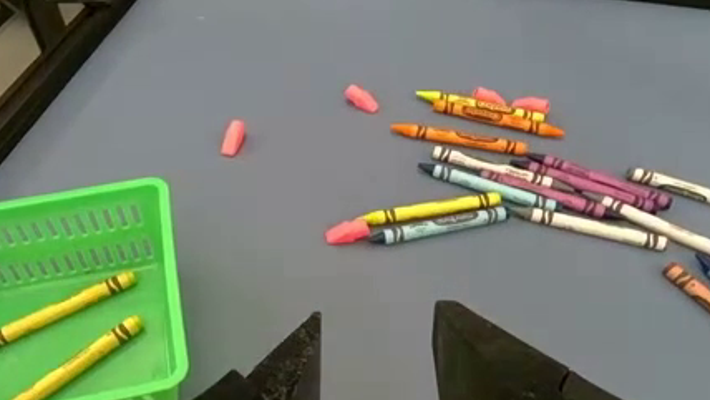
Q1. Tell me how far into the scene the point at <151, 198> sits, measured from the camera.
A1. I'd estimate 26.5 centimeters.

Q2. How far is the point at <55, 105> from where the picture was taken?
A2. 38.0 centimeters, roughly.

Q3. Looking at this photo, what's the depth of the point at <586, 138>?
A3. It's roughly 39.0 centimeters from the lens.

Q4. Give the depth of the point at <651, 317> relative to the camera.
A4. Depth: 29.8 centimeters.

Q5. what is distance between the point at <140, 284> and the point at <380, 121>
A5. Around 19.9 centimeters.

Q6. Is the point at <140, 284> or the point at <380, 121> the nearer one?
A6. The point at <140, 284> is nearer the lens.

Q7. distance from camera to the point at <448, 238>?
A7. It's about 32.5 centimeters away.

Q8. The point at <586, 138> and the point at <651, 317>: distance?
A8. Roughly 14.1 centimeters in a straight line.

